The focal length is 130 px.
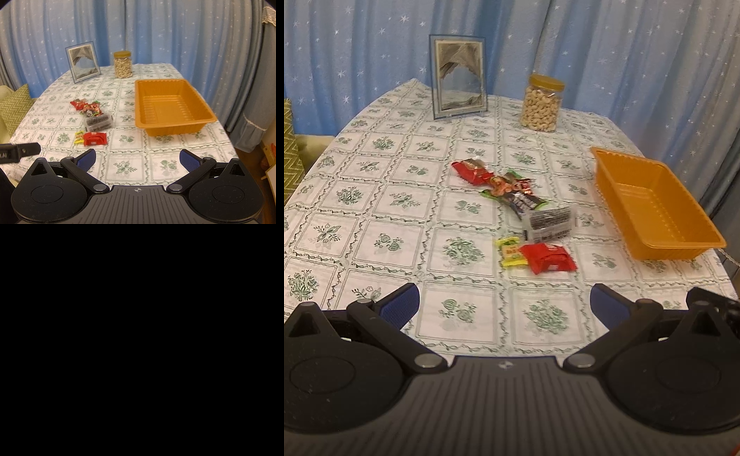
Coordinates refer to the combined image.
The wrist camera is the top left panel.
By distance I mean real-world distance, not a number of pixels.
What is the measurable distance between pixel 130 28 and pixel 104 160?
33.27 inches

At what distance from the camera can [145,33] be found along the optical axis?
0.805 m

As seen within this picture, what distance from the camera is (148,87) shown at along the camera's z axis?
0.499 meters

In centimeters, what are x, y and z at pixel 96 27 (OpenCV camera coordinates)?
(-29.9, -68.8, 74.6)

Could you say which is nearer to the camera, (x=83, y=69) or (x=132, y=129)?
(x=132, y=129)

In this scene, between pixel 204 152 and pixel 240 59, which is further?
pixel 240 59

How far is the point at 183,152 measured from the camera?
0.118 m

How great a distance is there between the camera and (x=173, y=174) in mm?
259

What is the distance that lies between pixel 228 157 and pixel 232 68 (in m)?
1.097

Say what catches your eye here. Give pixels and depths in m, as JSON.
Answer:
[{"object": "orange plastic tray", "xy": [172, 105], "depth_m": 0.464}, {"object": "small yellow packet", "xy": [79, 137], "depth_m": 0.341}, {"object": "counter", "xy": [131, 162], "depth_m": 0.292}, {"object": "red packet", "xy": [94, 139], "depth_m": 0.326}, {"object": "blue curtain", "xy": [172, 34], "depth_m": 0.755}]

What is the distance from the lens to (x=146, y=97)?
0.507 m

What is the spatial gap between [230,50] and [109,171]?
131.9 centimetres

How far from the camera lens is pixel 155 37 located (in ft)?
2.593

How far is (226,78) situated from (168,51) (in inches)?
26.74

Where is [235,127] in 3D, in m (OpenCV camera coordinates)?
(1.115, 0.086, 1.164)

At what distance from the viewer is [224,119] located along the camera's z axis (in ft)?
4.122

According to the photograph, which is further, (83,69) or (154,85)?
(83,69)

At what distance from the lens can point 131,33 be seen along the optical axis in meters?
0.760
